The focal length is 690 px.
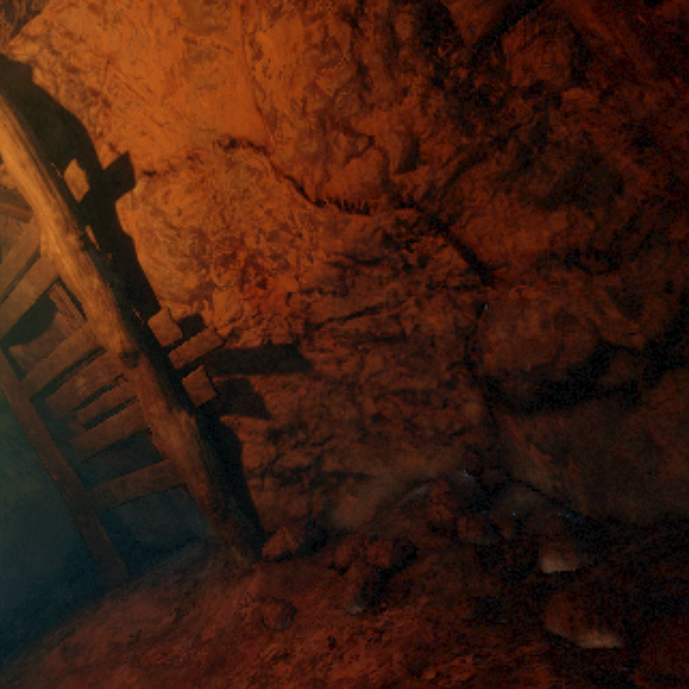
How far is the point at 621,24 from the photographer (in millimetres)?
2348

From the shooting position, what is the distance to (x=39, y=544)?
918 cm

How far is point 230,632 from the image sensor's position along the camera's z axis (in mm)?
4417

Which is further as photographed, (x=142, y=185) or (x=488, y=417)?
(x=142, y=185)

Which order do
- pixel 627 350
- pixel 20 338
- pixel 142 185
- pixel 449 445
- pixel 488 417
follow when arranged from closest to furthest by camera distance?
pixel 627 350, pixel 488 417, pixel 449 445, pixel 142 185, pixel 20 338

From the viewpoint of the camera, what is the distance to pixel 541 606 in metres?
3.24

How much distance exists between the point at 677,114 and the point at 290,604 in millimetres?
3238

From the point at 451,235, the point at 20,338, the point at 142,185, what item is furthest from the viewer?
the point at 20,338

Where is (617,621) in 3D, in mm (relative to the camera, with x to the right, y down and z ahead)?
(894, 935, 2697)

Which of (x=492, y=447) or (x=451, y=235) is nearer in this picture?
(x=451, y=235)

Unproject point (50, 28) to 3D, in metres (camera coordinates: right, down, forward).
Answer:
(-2.27, -2.45, 4.81)

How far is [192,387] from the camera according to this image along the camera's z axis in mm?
4957

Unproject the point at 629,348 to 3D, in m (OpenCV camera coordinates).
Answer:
(1.23, 0.00, 3.43)

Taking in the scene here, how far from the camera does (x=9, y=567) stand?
9263 millimetres

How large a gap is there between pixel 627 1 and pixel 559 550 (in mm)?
2295

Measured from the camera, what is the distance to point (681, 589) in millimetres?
2883

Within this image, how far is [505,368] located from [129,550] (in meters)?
5.79

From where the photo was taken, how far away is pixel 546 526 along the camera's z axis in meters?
3.61

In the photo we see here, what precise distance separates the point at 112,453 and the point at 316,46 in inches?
214

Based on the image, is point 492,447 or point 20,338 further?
point 20,338

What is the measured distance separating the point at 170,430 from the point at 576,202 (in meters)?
3.04

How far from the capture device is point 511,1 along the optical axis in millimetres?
2664

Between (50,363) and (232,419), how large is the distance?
87.7 inches
